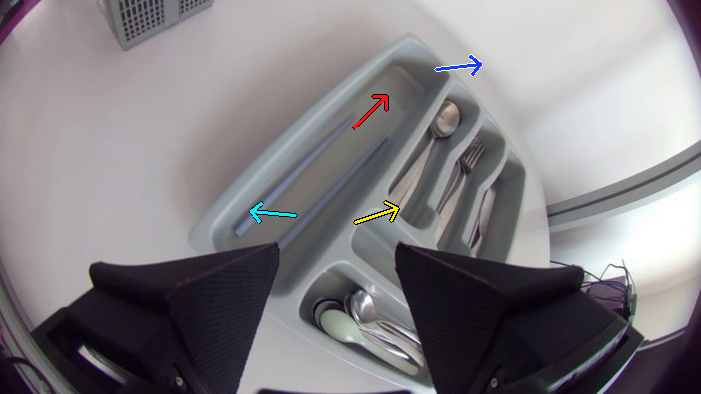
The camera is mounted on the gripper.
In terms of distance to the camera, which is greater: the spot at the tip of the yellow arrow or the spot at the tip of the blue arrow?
the spot at the tip of the blue arrow
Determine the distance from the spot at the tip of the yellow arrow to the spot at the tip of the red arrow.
about 5.8 inches
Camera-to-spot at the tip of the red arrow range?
about 12.0 inches
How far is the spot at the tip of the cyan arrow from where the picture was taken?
about 7.7 inches
